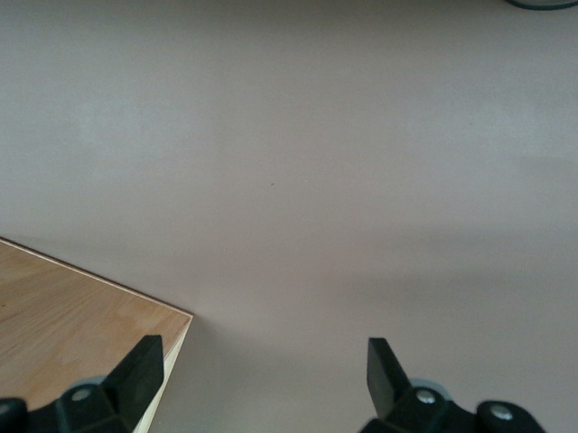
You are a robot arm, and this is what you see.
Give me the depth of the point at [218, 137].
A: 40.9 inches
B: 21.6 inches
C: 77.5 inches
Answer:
B
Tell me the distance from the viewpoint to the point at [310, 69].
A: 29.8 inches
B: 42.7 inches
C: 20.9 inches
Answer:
C
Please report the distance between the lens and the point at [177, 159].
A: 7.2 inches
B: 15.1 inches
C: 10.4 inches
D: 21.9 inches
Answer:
D
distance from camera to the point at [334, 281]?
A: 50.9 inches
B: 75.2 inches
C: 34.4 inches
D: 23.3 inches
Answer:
D
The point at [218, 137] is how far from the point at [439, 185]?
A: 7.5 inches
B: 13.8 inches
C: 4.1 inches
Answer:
B
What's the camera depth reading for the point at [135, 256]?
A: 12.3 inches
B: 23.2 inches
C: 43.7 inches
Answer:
B
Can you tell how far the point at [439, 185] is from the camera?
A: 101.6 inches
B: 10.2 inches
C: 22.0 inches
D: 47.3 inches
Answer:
C
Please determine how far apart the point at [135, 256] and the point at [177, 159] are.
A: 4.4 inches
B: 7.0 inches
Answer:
B
